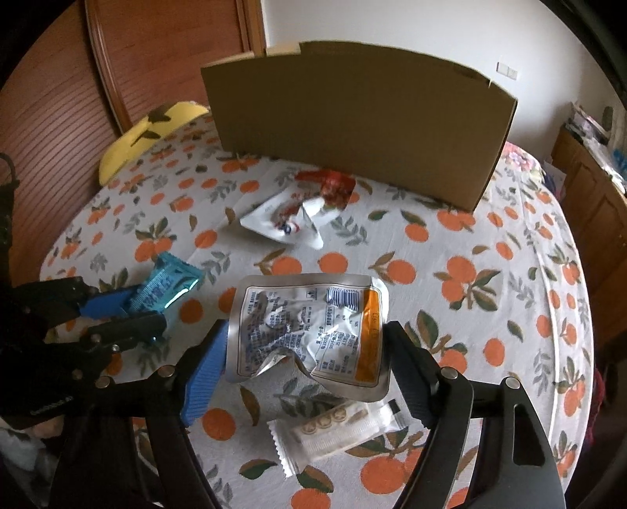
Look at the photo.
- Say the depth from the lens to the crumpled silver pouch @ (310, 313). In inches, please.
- 4.3 in.
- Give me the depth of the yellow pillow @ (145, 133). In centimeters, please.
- 50.7 cm.
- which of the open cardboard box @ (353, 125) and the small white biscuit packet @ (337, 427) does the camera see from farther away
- The open cardboard box.
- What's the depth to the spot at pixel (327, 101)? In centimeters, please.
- 17.5 cm.
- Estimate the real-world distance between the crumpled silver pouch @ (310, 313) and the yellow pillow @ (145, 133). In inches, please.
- 28.5 in.
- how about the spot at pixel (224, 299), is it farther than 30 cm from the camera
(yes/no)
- No.
